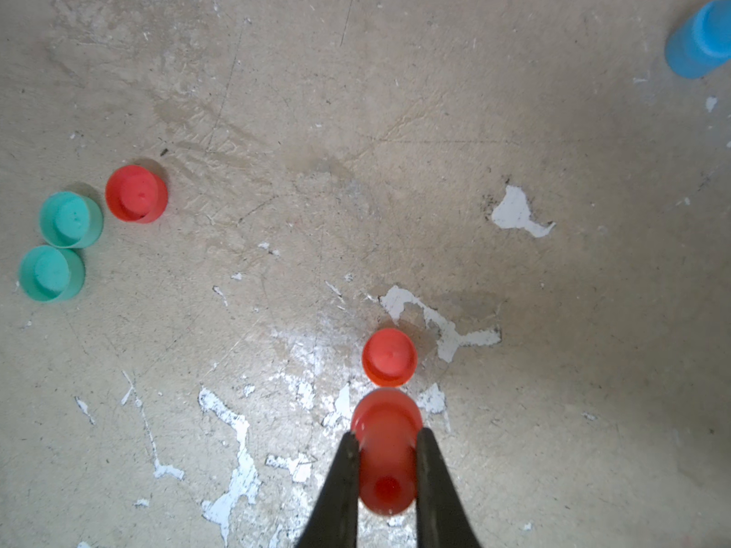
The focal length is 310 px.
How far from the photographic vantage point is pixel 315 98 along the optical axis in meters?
0.160

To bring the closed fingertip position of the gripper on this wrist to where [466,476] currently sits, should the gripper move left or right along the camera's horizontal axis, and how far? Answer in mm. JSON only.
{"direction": "right", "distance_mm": 45}

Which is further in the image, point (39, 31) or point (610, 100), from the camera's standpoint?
point (39, 31)

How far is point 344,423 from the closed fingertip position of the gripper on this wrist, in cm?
6.7

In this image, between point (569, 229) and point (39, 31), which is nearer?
point (569, 229)

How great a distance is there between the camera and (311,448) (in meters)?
0.158

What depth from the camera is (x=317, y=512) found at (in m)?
0.065

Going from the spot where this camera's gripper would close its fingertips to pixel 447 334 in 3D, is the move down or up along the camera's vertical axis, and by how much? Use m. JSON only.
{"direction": "up", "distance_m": 0.022}

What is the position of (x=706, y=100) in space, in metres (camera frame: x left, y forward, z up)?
(-0.172, 0.146, 0.082)

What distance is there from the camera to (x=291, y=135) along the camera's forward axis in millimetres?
160

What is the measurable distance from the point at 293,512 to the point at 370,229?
0.139 meters

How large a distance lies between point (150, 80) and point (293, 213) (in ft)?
0.326

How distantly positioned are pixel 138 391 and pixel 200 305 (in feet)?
0.169

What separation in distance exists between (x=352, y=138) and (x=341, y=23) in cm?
5.6

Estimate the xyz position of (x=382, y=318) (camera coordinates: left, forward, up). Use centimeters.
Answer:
(-0.9, 15.6, -2.1)

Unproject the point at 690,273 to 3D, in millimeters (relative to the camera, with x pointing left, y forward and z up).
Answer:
(-163, 145, 0)

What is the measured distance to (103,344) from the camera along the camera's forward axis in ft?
0.545

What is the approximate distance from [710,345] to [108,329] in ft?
1.000

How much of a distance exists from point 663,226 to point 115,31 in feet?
0.972

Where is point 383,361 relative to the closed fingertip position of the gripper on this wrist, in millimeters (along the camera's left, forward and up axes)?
(-3, 55, 10)

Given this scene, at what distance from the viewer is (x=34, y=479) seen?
6.61 inches

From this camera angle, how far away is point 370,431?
0.303ft

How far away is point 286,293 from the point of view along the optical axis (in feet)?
0.523

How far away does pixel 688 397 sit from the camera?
0.145 m
